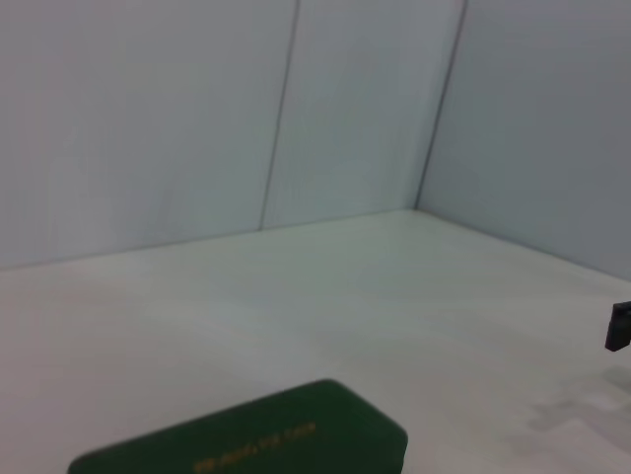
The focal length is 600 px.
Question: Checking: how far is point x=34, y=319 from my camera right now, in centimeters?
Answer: About 41.7 cm.

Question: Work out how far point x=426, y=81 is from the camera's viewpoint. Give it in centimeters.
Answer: About 88.8 cm.

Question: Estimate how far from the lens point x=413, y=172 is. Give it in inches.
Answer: About 37.8 in.

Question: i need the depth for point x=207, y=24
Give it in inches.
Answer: About 21.4 in.

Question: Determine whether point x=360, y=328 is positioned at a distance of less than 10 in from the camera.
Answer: No.

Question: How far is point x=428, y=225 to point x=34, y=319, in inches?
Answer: About 24.5 in.

